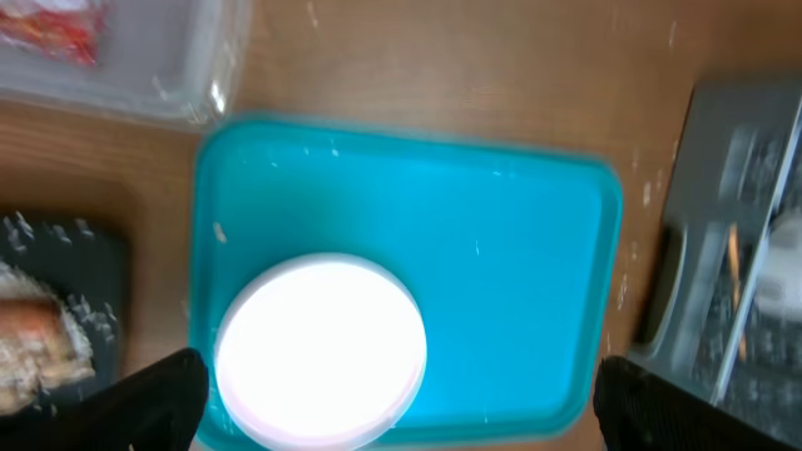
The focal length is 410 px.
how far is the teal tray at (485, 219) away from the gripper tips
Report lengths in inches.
12.7
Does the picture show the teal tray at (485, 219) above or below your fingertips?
above
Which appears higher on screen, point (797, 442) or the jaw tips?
the jaw tips
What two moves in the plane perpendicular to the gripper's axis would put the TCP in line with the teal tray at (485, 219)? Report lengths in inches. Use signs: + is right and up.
(3.3, -3.9)
